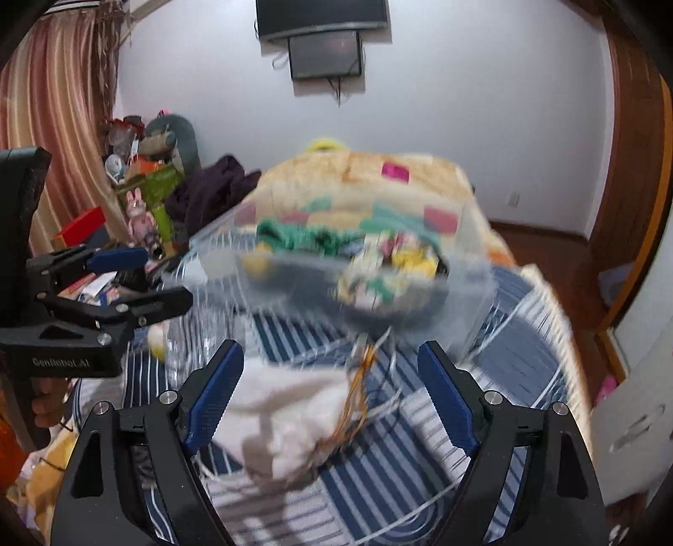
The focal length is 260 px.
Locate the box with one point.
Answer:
(475,286)

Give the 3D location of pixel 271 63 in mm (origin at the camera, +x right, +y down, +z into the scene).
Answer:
(-342, -1280, 1115)

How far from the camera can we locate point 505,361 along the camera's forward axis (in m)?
0.173

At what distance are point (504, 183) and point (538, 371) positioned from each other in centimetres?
168.7

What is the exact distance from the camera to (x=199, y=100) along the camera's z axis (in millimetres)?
1277

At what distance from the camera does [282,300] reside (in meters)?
0.217

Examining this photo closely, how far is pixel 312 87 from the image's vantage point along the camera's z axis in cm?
120.2

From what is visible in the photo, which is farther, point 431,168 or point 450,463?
point 431,168

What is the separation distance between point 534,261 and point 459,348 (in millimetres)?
1596

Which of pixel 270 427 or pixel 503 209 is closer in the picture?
pixel 270 427

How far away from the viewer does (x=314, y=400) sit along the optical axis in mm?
123

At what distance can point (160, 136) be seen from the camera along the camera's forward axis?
128.9 centimetres

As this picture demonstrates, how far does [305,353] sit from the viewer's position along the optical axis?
0.674 feet

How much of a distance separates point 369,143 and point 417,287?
58.13 inches

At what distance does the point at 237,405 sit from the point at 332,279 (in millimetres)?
103

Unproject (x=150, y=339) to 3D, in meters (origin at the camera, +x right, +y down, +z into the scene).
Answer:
(-0.150, 0.051, 0.178)

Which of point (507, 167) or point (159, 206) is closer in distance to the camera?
point (159, 206)

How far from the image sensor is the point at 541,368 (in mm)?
155
